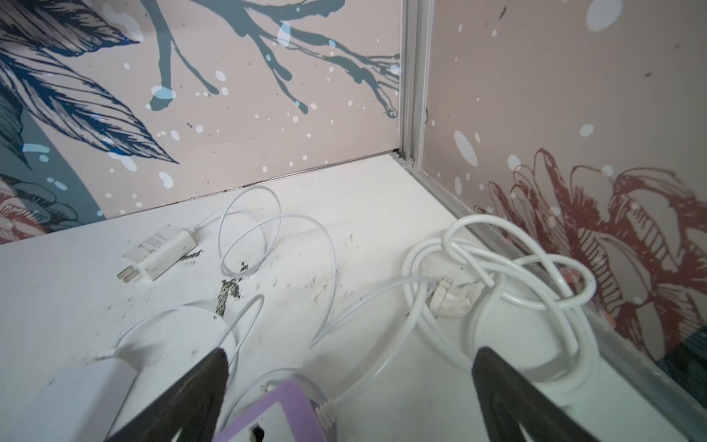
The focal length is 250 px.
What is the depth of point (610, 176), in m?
0.214
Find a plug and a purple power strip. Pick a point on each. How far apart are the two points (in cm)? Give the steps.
Plug: pixel (160, 251), depth ≈ 28.5 cm
Purple power strip: pixel (303, 421), depth ≈ 14.5 cm
Offset in the image plane ≈ 20.6 cm
Depth offset = 28.5 - 14.5 = 14.0 cm
Straight-line distance = √(offset in the image plane² + depth offset²) = √(20.6² + 14.0²) = 24.9 cm
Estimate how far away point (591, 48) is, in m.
0.203
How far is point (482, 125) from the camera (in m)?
0.337
